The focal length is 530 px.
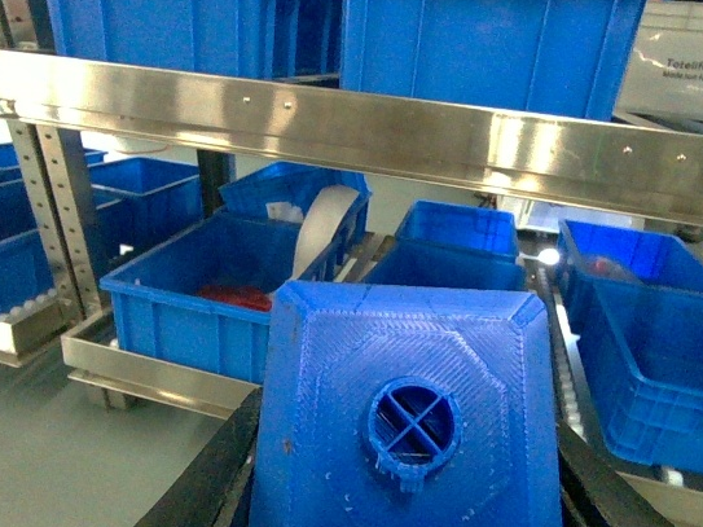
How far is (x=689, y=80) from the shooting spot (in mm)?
1138

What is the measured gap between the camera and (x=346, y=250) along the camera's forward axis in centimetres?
165.6

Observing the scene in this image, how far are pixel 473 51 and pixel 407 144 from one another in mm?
131

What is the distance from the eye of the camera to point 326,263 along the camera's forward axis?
1.25 meters

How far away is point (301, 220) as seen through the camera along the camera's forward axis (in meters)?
1.40

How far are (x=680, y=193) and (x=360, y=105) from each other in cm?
39.2

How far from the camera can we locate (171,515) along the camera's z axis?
6.4cm

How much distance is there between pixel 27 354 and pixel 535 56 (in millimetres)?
1129

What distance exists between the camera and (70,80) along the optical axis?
75.3 centimetres

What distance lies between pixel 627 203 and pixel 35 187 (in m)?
1.04

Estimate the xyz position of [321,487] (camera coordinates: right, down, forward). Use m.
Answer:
(-0.004, 0.029, 0.067)

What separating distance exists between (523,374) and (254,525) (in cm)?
4.3

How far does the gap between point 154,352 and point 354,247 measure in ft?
2.73

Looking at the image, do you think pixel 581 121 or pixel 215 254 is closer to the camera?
pixel 581 121

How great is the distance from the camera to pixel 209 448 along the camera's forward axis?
2.83 inches

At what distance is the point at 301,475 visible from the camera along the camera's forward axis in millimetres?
68

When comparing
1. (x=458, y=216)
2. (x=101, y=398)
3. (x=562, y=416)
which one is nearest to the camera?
(x=562, y=416)

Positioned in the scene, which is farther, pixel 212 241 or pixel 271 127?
pixel 212 241

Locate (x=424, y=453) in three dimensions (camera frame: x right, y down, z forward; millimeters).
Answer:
(9, 25, 68)

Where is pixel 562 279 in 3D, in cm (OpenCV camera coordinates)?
(59.3, 4.4, 147.1)

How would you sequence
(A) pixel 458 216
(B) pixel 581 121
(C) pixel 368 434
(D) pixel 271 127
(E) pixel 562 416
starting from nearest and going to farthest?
1. (C) pixel 368 434
2. (B) pixel 581 121
3. (D) pixel 271 127
4. (E) pixel 562 416
5. (A) pixel 458 216

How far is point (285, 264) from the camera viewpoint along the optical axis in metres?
1.39

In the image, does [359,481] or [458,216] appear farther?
[458,216]
